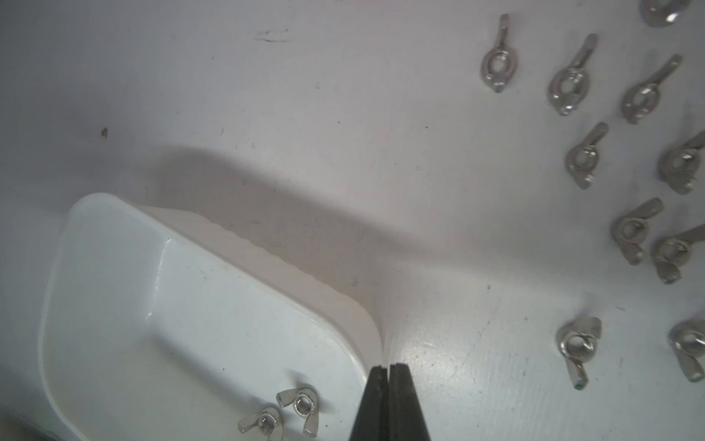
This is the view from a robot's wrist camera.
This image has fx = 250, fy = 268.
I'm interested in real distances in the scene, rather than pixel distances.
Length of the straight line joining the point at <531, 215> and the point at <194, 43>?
I'd say 11.2 inches.

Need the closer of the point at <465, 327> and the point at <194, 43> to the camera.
Closer: the point at <465, 327>

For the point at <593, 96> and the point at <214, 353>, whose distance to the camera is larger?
the point at <214, 353>

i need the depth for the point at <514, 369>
The point at <514, 369> sits about 5.9 inches away.

